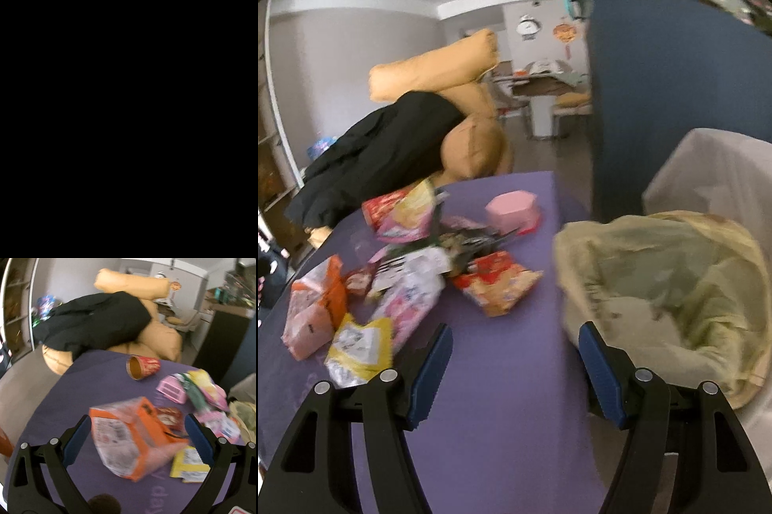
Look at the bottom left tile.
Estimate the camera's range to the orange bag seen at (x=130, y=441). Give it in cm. Approx. 19.4 cm.
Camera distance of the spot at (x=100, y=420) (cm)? Approx. 19.8 cm.
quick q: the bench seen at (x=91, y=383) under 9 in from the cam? No.
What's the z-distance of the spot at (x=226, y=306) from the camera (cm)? Approx. 41.4 cm.
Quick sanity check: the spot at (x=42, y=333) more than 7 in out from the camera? Yes.
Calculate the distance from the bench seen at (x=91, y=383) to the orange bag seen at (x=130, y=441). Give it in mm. Approx. 185 mm.
